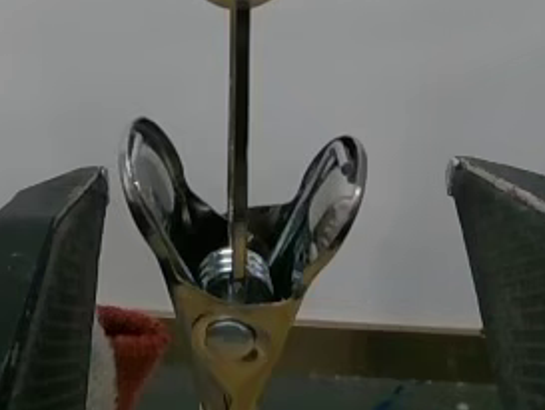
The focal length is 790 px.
In the comparison between the empty clip located at column 244, row 319 and the surface at column 516, row 379, the closer to the camera is the surface at column 516, row 379.
The range from the camera to the surface at column 48, row 345 is 74 millimetres.
From where the picture was taken, the surface at column 26, row 257 is about 76 millimetres away.
In camera coordinates, the surface at column 28, row 279 has a depth of 74 millimetres.
The estimated depth of the surface at column 2, row 395 from the camera is 63 millimetres.
The surface at column 2, row 375 is at a depth of 65 millimetres.
The distance between the lens and the surface at column 50, row 329 is 75 millimetres.
The actual distance between the empty clip located at column 244, row 319 and the surface at column 50, row 329 is close to 56 millimetres.
